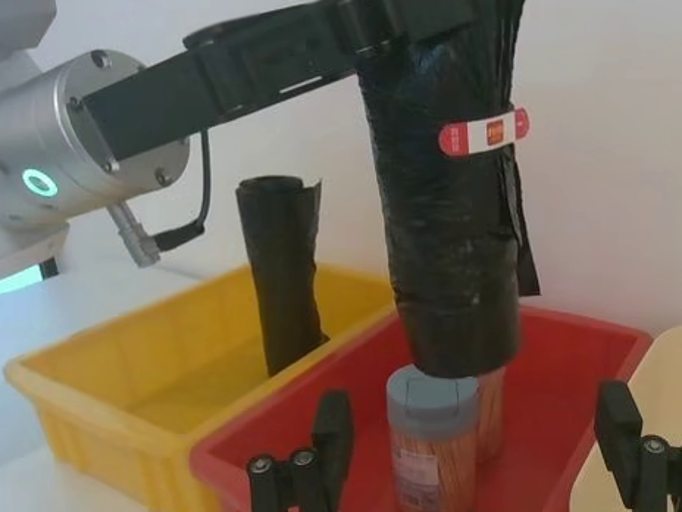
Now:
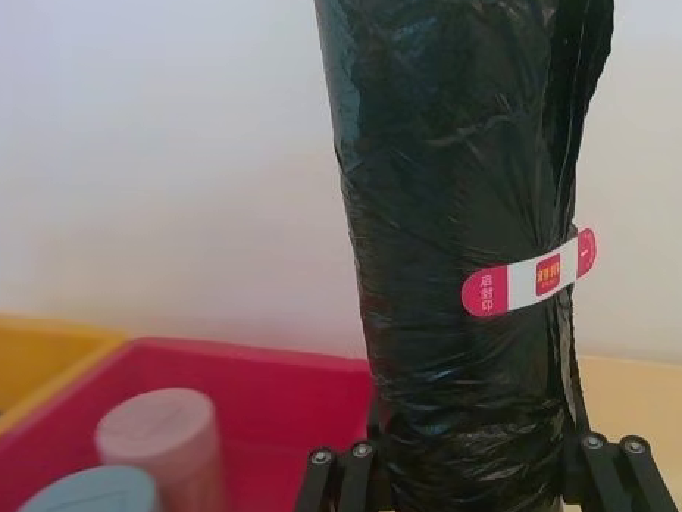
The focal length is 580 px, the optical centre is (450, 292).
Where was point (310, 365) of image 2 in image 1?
[572, 323]
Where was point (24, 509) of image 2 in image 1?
[395, 375]
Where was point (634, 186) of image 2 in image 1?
out of view
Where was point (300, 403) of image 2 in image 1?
[558, 355]
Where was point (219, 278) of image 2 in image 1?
hidden
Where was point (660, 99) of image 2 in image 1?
out of view
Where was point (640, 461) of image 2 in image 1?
on the gripper
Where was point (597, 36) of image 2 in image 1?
on the gripper
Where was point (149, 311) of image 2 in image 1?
hidden
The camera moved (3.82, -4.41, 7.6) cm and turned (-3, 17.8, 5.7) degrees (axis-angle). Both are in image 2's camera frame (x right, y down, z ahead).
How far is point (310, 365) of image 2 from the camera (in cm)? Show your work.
Match in image 1: (572, 323)
Lens distortion: small
Corrected for the turn = (572, 323) rotated by (3, -17.8, -5.7) degrees = (391, 289)
Shift in x = 391 - 310 = 81 px
Pixels from centre = 391 - 450 = -59 px
Depth = (focal length * move right - pixels from centre * move ahead) / shift = (580 * 3.82 - (-59) * 7.6) / 81 = (2215.6 - (-448.4)) / 81 = 2664 / 81 = 32.9 cm
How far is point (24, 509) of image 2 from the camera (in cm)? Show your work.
Match in image 1: (395, 375)
Lens distortion: too large to triangulate
Depth by eye ~ 21.0 cm
